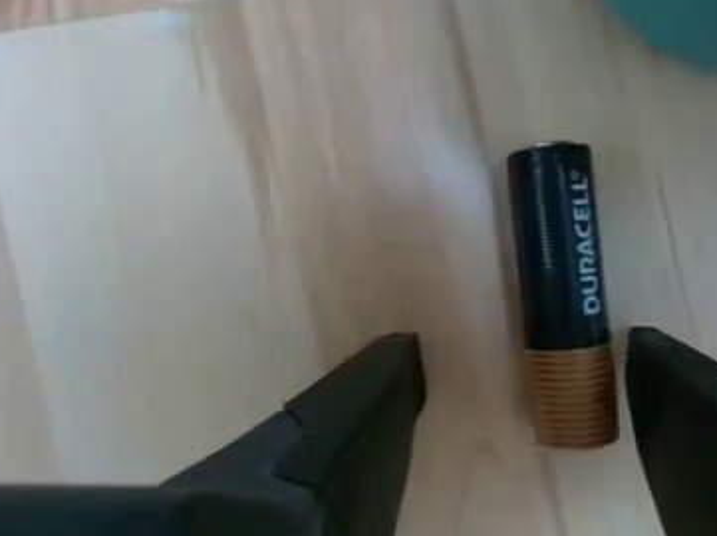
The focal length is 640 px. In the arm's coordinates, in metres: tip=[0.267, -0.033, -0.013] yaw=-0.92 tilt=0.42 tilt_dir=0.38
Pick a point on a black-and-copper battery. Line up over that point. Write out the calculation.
Black-and-copper battery: pixel (549, 167)
Going straight down, the gripper lands at: (517, 357)
Error right in the image: about 0.001 m
Error up in the image: about 0.029 m
Image right, in the arm's axes = (cos(yaw), sin(yaw)) = (cos(-0.92), sin(-0.92)) = (0.606, -0.796)
Image up, in the arm's axes = (-sin(yaw), cos(yaw)) = (0.796, 0.606)
Move = error right * image right + error up * image up = 0.001 * (0.606, -0.796) + 0.029 * (0.796, 0.606) = (0.024, 0.017) m
Goal = tip + move = (0.267, -0.033) + (0.024, 0.017) = (0.291, -0.016) m
Length of the move = sqrt(0.024^2 + 0.017^2) = 0.029 m
Already lined up (within 0.02 m)? 0.029 >= 0.02, so no
